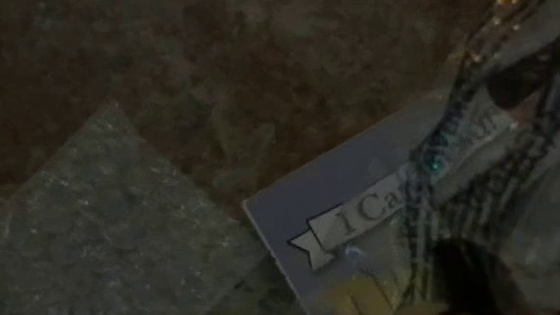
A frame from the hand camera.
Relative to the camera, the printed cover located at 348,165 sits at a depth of 27.1 cm.
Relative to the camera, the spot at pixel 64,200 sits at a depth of 26.8 cm.
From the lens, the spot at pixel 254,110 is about 27.2 cm away.
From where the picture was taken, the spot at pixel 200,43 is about 26.9 cm away.
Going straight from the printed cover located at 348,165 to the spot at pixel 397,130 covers 2.3 cm.
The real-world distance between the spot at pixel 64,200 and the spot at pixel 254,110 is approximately 7.7 cm.
